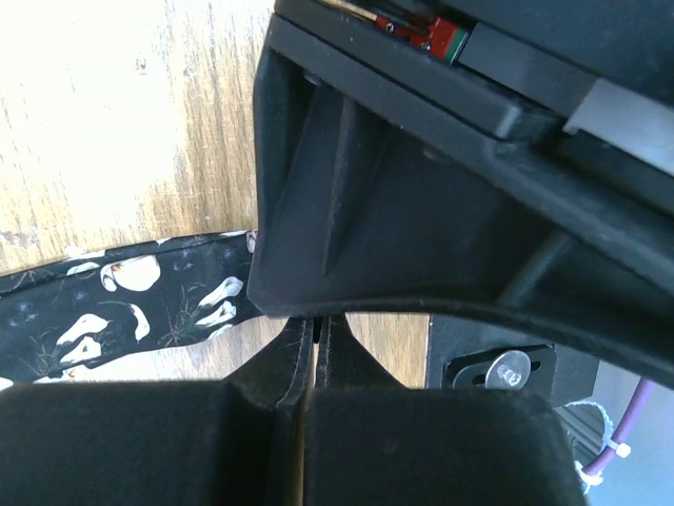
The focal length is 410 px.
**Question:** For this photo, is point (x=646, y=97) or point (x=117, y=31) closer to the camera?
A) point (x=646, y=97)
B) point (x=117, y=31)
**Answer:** A)

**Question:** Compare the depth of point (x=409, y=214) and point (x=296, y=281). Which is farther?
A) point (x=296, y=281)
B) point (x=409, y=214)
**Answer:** A)

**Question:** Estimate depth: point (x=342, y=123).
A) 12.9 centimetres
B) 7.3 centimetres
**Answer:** B)

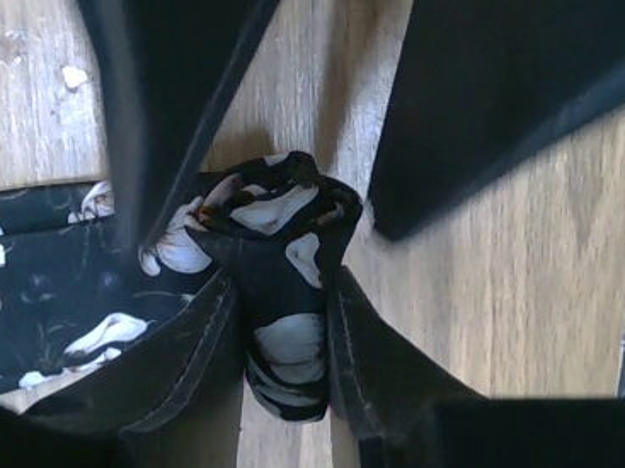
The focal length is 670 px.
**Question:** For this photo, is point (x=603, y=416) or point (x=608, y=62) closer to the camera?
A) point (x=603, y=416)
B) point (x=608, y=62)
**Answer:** A)

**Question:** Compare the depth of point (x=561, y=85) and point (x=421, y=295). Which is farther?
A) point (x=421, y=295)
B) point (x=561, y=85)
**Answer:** A)

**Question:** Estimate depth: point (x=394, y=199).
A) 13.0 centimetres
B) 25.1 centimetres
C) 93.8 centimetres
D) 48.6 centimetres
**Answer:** A)

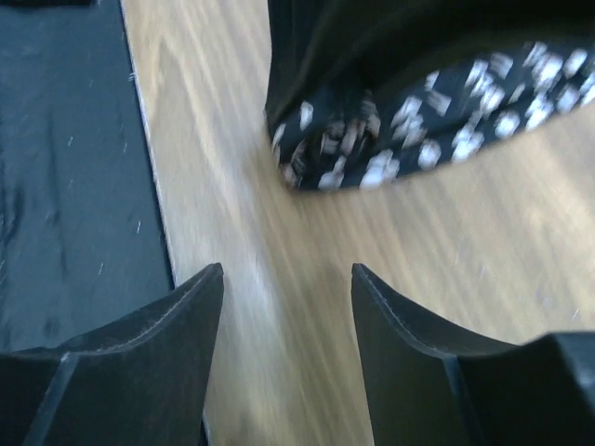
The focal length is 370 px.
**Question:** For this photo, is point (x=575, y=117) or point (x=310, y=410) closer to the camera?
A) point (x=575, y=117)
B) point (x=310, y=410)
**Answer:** B)

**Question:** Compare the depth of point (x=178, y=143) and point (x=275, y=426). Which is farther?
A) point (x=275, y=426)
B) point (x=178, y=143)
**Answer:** B)

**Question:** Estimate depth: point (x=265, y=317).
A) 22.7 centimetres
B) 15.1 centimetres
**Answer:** B)

